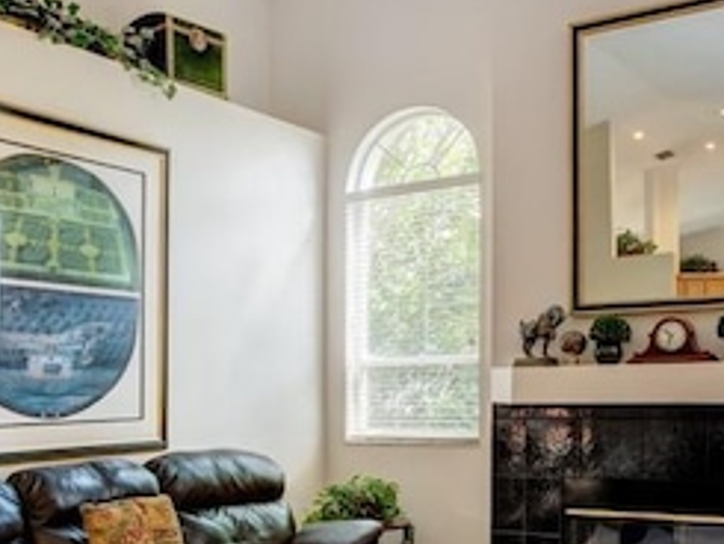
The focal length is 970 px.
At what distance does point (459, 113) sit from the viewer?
5.75 meters

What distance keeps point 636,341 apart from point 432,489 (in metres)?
1.56

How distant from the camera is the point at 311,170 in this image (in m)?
6.11

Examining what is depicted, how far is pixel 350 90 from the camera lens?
20.2ft

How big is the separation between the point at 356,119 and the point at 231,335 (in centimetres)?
162

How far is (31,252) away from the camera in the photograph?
436 cm

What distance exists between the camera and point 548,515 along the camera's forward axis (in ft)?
15.9

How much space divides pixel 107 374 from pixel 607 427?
2454 millimetres

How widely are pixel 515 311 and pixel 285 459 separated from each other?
5.50 feet

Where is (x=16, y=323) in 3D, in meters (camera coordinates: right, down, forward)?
(-1.50, 0.23, 4.29)

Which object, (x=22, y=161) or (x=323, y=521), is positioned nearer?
(x=22, y=161)

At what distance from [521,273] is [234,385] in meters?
1.71

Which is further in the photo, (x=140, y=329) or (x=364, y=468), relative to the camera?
(x=364, y=468)

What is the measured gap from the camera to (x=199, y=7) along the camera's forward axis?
233 inches

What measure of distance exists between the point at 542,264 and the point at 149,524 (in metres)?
2.39

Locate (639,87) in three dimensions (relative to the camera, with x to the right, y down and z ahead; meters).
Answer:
(1.42, -0.93, 4.92)

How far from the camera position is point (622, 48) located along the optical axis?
4983mm

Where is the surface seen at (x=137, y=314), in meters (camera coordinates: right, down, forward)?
(-1.11, 0.22, 4.86)

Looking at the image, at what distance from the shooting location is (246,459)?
495 cm

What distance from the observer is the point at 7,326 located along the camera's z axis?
426cm

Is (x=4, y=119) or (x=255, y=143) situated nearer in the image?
(x=4, y=119)
